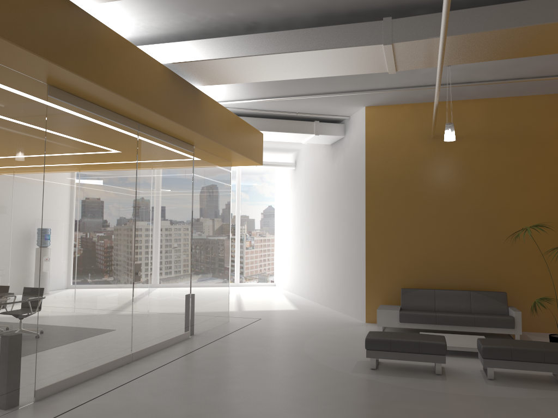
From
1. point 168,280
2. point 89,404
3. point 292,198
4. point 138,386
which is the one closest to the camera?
point 89,404

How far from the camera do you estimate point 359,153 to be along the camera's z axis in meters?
10.4

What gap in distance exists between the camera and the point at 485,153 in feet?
31.0

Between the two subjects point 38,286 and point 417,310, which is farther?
point 417,310

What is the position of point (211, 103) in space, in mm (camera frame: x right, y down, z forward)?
(-1108, -1723, 7895)

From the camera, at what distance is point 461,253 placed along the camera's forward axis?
945 cm

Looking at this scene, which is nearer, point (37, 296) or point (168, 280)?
point (37, 296)

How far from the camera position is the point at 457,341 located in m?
7.37

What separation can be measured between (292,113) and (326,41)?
15.6 feet

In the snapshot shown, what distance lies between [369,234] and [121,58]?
6182mm

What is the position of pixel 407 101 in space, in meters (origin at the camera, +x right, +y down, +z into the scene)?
(2.61, -2.18, 9.78)

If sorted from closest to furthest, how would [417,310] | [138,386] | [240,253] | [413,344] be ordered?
[138,386] → [413,344] → [417,310] → [240,253]

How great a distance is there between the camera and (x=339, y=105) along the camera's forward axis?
1010cm

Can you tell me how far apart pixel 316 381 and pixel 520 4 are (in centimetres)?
487

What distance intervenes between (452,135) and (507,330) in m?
3.47

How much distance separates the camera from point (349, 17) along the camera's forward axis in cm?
614

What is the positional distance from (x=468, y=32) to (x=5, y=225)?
529cm

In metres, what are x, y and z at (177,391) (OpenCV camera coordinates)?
(-1.11, 2.00, 5.28)

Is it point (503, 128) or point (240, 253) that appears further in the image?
point (240, 253)

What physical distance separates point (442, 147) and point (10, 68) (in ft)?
25.4

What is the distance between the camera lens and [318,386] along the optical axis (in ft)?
18.1

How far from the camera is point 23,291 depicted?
15.6 ft

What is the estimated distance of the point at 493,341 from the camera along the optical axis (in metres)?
6.08
